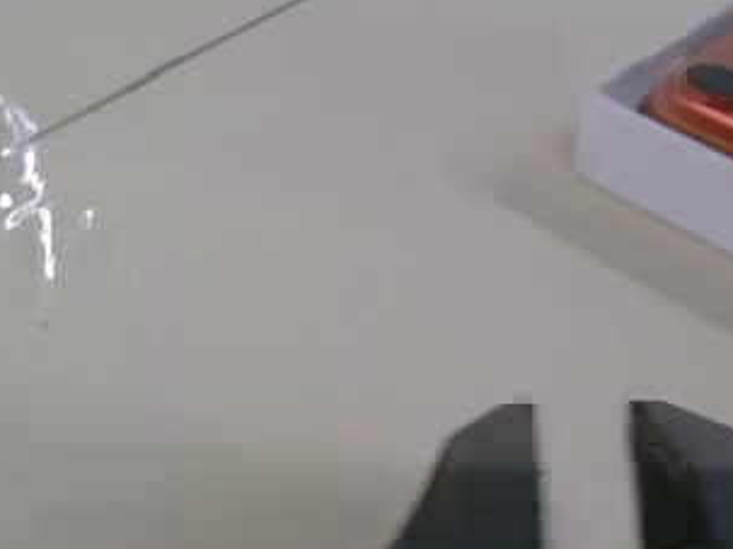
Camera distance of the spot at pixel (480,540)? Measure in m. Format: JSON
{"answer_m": 0.071}

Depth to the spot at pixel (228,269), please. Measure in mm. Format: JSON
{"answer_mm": 194}

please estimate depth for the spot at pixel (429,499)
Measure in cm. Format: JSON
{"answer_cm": 7.9}

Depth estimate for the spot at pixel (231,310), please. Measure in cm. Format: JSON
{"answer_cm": 18.5}

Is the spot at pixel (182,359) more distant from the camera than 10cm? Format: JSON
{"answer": true}

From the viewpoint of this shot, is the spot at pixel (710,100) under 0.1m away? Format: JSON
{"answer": false}

